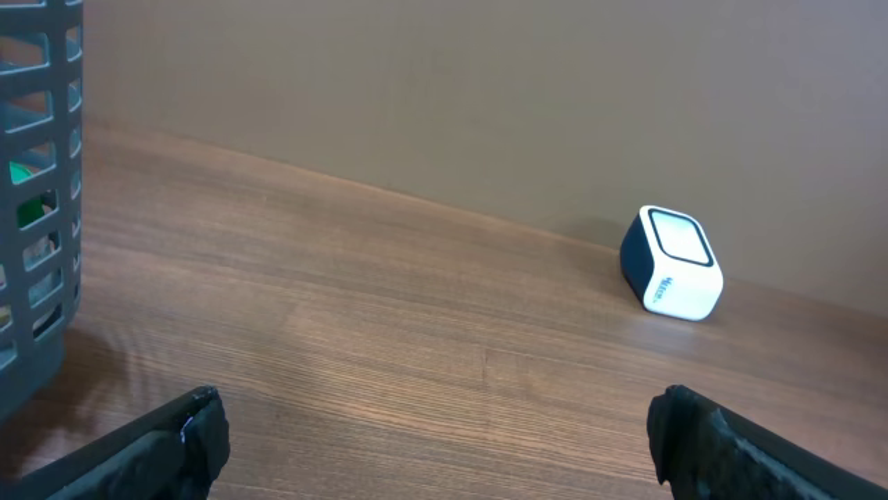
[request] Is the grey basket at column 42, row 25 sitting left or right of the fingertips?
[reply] Left.
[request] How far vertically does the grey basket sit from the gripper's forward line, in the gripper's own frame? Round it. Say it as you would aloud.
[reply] Seven centimetres up.
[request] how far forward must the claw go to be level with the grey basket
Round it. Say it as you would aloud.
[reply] Thirteen centimetres.
